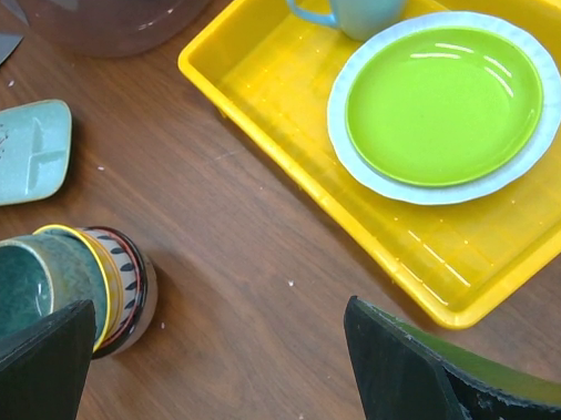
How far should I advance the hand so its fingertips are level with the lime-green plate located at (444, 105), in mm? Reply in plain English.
Something like 258mm.

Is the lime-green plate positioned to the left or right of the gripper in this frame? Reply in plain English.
Confirmed: right.

